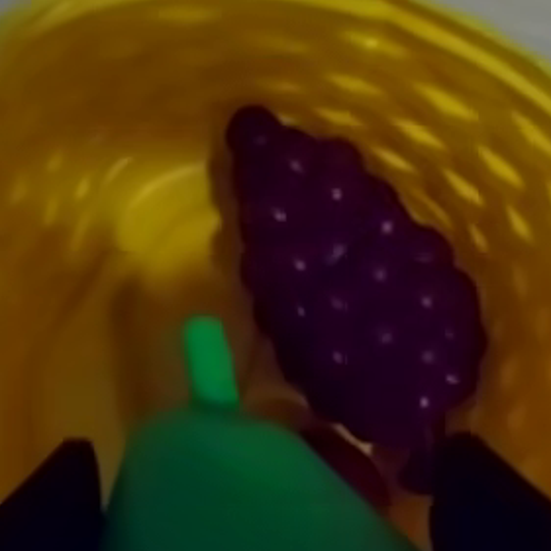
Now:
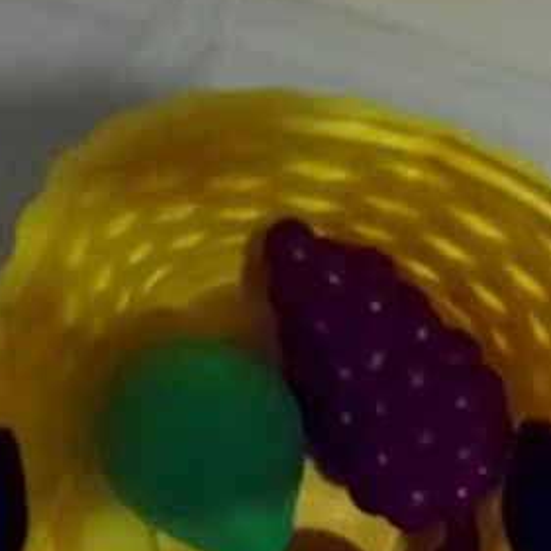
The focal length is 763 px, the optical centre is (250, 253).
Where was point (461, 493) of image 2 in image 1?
[425, 402]
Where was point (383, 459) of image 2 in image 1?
[339, 358]
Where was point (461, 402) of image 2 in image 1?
[427, 301]
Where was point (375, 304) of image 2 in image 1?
[336, 192]
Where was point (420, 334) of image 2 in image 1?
[385, 227]
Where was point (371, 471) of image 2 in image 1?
[326, 372]
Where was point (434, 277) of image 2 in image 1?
[406, 167]
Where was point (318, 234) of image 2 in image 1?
[285, 122]
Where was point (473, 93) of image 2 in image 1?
out of view
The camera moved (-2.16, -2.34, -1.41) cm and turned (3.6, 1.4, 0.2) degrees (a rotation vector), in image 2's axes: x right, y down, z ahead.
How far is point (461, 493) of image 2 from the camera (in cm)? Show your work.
Same point in image 1: (425, 402)
Lens distortion: too large to triangulate
Depth by eye ~ 25.6 cm
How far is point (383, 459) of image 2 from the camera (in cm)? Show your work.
Same point in image 1: (339, 358)
Lens distortion: too large to triangulate
Depth by eye ~ 25.6 cm
